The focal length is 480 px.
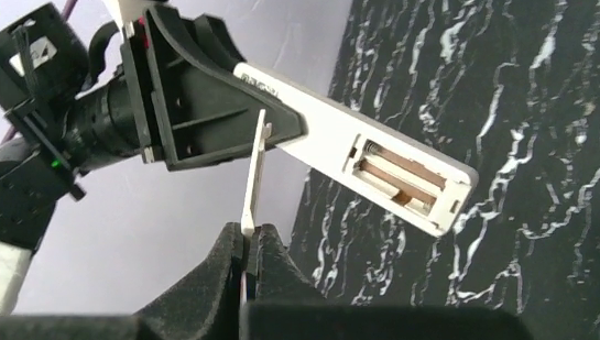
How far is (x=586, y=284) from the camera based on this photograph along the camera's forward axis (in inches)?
13.11

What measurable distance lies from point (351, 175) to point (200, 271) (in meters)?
0.161

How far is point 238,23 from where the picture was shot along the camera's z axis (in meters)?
0.701

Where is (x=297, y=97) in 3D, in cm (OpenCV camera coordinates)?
(-0.2, -4.0, 26.8)

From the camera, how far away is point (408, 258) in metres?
0.508

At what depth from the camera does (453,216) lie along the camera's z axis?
0.232m

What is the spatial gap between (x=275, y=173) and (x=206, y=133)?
1.610ft

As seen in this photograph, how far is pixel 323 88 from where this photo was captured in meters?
0.774

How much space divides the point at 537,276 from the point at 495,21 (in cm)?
23.6

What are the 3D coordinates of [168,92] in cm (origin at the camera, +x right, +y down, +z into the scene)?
(-7.9, -4.6, 28.3)

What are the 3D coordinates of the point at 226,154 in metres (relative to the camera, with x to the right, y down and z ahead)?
(-0.044, -0.009, 0.281)

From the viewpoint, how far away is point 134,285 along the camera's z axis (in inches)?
29.41

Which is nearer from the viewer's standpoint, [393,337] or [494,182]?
[393,337]

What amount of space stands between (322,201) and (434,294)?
27.7cm

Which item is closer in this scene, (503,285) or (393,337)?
(393,337)

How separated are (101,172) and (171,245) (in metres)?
0.160

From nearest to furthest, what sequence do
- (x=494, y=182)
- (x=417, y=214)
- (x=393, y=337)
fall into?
1. (x=393, y=337)
2. (x=417, y=214)
3. (x=494, y=182)

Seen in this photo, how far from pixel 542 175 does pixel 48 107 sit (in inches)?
14.54

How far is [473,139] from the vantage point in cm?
45.3

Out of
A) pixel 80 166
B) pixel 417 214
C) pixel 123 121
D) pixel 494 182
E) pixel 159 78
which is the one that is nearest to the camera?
pixel 417 214

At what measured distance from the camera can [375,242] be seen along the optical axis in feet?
1.868

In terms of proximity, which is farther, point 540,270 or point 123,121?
point 540,270

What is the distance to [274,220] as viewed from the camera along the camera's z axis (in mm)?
797
